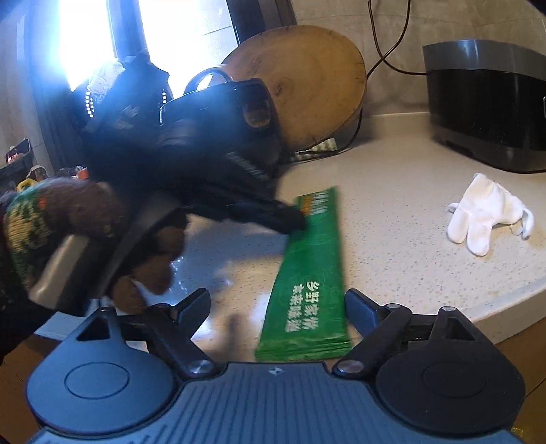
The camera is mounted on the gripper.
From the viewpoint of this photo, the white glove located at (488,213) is 19.7 centimetres away.
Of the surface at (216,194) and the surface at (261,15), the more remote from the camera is the surface at (261,15).
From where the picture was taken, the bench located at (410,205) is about 27.5 centimetres away.
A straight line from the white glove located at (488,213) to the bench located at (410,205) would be 10.0 centimetres long.
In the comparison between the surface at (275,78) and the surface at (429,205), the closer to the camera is the surface at (429,205).
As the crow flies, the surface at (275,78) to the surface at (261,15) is 27.1 centimetres.
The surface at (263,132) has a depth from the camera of 38.7 centimetres.
